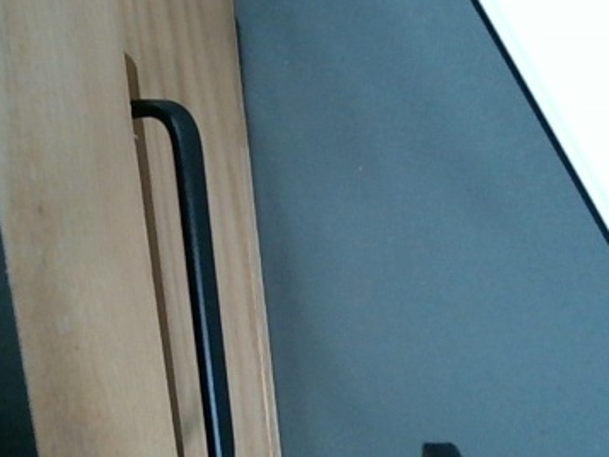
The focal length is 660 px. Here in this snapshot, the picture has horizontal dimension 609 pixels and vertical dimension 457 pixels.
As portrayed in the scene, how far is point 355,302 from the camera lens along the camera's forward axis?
38.7 cm

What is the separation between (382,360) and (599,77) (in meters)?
0.189

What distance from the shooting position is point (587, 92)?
32.1cm

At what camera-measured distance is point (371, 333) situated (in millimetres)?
388

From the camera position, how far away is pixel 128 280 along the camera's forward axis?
0.737 feet

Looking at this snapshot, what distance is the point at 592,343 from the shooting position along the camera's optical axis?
34.6 cm

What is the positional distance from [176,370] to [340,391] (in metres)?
0.137

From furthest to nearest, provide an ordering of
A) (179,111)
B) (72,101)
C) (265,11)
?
(265,11), (179,111), (72,101)

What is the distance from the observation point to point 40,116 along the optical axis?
19.3 centimetres

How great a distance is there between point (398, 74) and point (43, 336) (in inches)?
9.42

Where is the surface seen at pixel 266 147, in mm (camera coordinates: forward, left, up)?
(388, 23, 48)

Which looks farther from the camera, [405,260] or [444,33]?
[405,260]

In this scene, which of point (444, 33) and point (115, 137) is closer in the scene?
point (115, 137)

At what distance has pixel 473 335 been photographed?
0.367 metres

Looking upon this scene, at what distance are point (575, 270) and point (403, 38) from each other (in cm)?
14.9

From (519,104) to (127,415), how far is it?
0.242m

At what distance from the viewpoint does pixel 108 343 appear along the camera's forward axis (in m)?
0.209

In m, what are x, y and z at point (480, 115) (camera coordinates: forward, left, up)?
(0.344, -0.090, 0.058)

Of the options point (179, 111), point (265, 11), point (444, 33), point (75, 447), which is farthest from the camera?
point (265, 11)

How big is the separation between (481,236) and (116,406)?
21.9 centimetres

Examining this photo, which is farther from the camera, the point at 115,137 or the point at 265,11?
the point at 265,11

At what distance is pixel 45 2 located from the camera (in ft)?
0.657

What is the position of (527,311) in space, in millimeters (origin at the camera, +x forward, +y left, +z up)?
(354, -117, -44)
